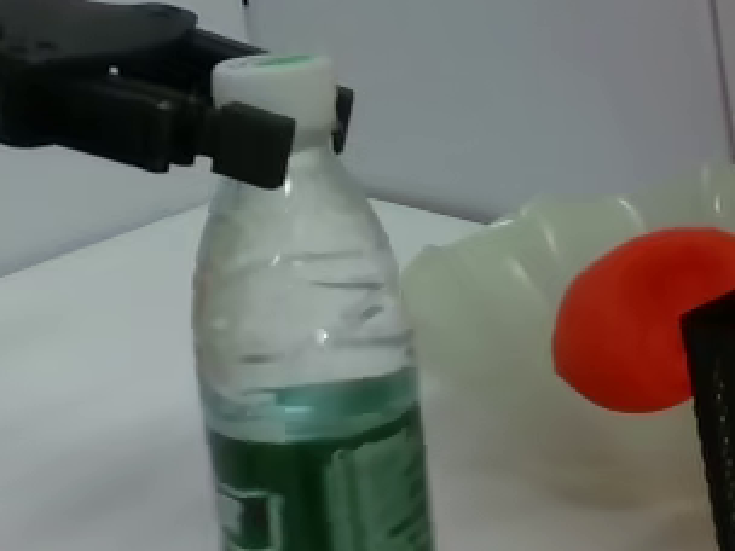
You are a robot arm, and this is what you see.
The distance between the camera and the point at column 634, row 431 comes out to 49.2 cm.
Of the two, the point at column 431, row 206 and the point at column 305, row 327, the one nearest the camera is the point at column 305, row 327.
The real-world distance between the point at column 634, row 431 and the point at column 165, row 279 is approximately 40.8 cm.
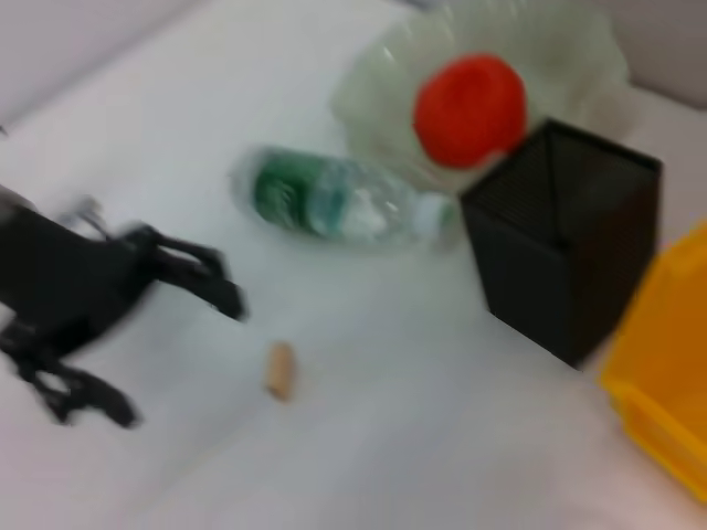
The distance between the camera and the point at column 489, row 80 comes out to 49.1 cm.
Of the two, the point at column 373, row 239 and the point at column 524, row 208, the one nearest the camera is the point at column 524, row 208.
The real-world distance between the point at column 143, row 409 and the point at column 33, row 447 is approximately 8.6 cm.
